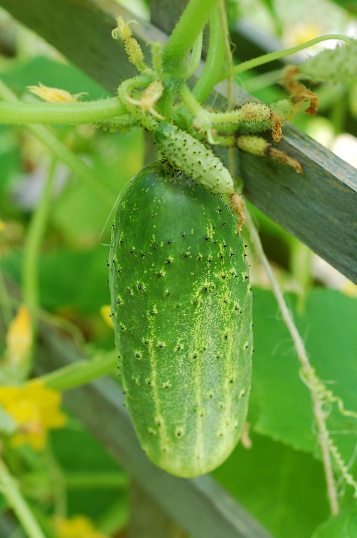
### Work out how far the spot at column 111, row 115 is from the hanging cucumber seen at column 182, row 321. No need to be exact. Spell it out.
Eight centimetres

### Tell me the distance from the viewpoint to the hanging cucumber seen at column 182, row 321. No need to be exact. Spell it out.
Thirty-four centimetres

### Can you measure the spot at column 280, row 346 to the spot at column 312, row 303? No need to be exact. Spell it out.
Three centimetres

